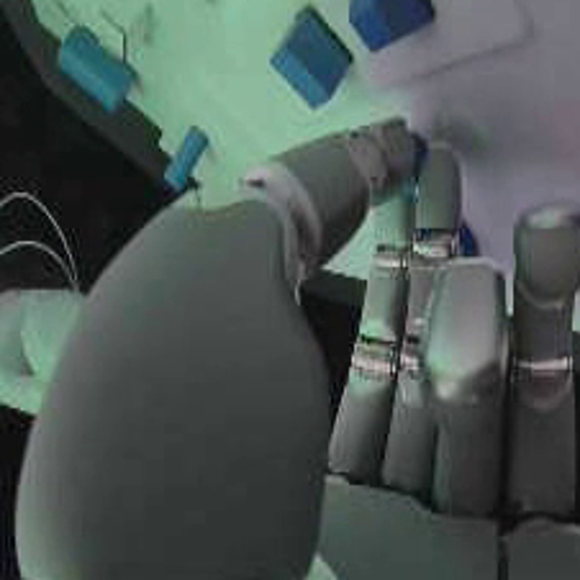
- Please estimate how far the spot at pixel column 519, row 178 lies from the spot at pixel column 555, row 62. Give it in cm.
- About 4.7 centimeters apart.
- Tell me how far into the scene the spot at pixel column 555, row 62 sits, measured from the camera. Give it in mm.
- That's 70 millimeters.
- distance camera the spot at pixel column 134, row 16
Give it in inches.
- That's 6.1 inches.
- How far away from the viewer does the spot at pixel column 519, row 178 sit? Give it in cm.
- Looks like 11.1 centimeters.
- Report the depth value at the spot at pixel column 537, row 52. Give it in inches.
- 2.8 inches, roughly.
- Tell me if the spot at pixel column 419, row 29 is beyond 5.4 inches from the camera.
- no
